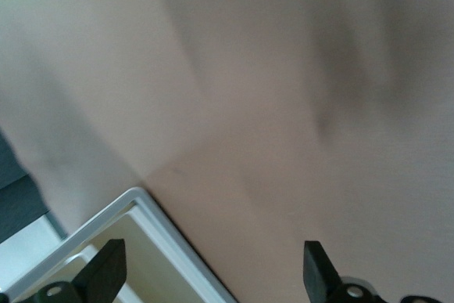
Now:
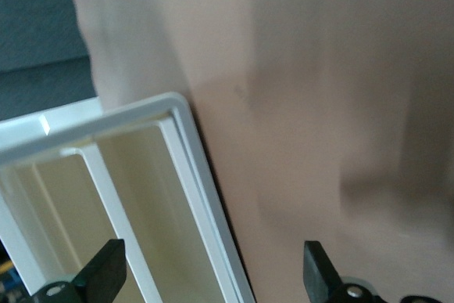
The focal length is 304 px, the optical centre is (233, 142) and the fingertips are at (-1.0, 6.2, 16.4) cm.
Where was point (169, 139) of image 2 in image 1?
[140, 220]
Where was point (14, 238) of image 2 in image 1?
out of view
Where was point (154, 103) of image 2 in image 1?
[121, 200]
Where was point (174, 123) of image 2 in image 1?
[139, 207]
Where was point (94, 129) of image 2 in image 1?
[86, 235]
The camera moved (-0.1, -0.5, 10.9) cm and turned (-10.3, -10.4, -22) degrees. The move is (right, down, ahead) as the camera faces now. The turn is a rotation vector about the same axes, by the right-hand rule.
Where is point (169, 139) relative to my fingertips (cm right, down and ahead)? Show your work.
In image 1: (140, 220)
Lens distortion: small
Without the rotation = (140, 220) rotated by (10.3, 10.4, 22) degrees = (187, 135)
Shift in x = 187 − 169 = 18 px
Pixels from centre = 187 − 233 = -46 px
Depth = (focal length × move right − pixels from centre × move ahead) / shift = (304 × (-0.1) − (-46) × 10.9) / 18 = (-30.4 − (-501.4)) / 18 = 471 / 18 = 26.2 cm
Right of the camera = (x − centre x) × depth / focal length = (169 − 233) × 26.2 / 304 = -5.5 cm
Down from the camera = (y − centre y) × depth / focal length = (139 − 142) × 26.2 / 304 = -0.3 cm
Offset = (right, down, depth) − fingertips = (-5.5, -0.3, 26.2) − (-1.0, 6.2, 16.4) = (-4.5, -6.5, 9.8) cm
Is that point where the fingertips would close? no
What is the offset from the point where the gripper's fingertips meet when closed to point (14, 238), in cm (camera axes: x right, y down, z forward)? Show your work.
In image 1: out of view, so can't triangulate
Estimated depth ≈ 20.4 cm
Right of the camera ≈ -14.9 cm
Down from the camera ≈ 6.5 cm
Offset = (right, down, depth) − fingertips = (-14.9, 6.5, 20.4) − (-1.0, 6.2, 16.4) = (-13.9, 0.3, 4.0) cm
Is that point where the fingertips would close? no
